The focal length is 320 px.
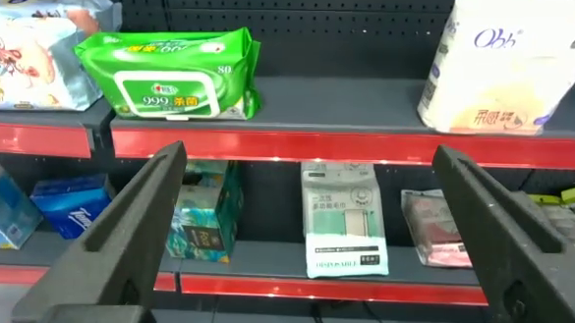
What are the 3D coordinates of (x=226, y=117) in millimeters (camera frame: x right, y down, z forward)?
(-78, -57, 422)

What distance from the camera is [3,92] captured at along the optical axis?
1.349 ft

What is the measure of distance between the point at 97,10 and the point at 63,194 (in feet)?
1.245

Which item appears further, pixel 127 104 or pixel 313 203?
pixel 313 203

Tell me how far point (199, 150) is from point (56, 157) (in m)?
0.512

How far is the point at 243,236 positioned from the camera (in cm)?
74.7

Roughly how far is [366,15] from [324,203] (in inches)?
14.87

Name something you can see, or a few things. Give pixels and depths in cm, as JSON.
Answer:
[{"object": "standing pack", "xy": [509, 55], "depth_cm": 34.9}, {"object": "green wipes pack", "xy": [175, 75], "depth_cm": 36.7}]

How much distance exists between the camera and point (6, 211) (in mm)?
673

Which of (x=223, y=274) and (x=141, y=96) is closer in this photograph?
(x=141, y=96)

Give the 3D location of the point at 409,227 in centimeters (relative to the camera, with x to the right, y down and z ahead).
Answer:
(28.9, 15.6, 76.6)

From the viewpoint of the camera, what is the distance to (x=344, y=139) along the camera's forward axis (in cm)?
41.7

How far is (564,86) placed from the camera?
37.3 centimetres

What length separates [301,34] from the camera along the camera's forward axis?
630 mm

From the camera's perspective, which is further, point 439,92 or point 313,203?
point 313,203

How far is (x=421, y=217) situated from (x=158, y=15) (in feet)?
2.281

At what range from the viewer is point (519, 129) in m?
0.411

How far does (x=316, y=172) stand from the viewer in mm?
745
